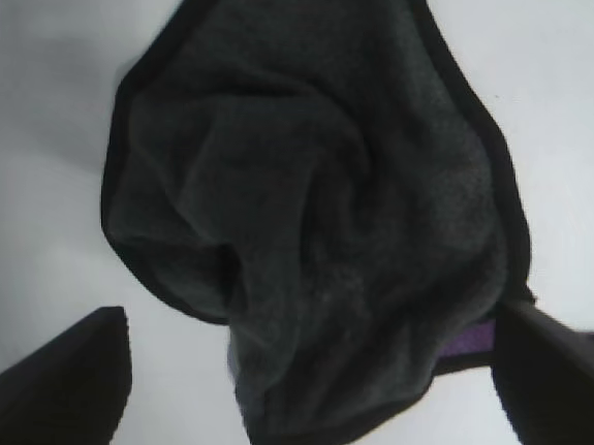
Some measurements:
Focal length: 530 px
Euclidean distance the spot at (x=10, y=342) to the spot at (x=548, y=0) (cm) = 24.5
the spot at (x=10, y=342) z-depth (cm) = 22.3
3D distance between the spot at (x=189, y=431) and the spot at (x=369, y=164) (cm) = 13.5
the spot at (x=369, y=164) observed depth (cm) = 18.9
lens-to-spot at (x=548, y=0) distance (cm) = 18.5
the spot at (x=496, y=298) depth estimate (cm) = 20.0
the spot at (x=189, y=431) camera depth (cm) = 22.7
